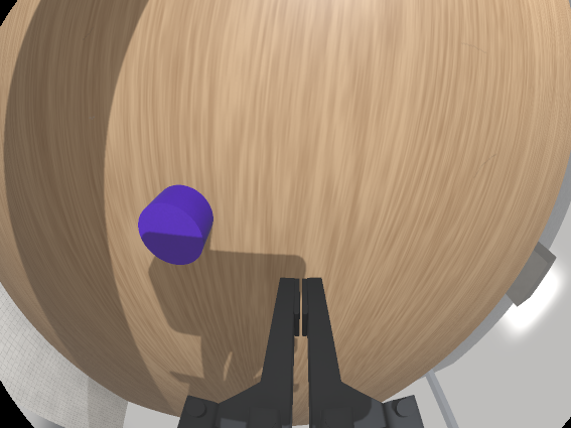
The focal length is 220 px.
farther from viewpoint the spot at 253,382 vs the spot at 240,214: spot at 253,382
camera depth of the cap near 176,225 (centimeters): 6.9
measured depth of the spot at 226,306 (centimeters): 11.6
which nearer the spot at 372,61 vs the spot at 150,195: spot at 372,61
viewer distance to the spot at 212,243 (centimeters): 9.3
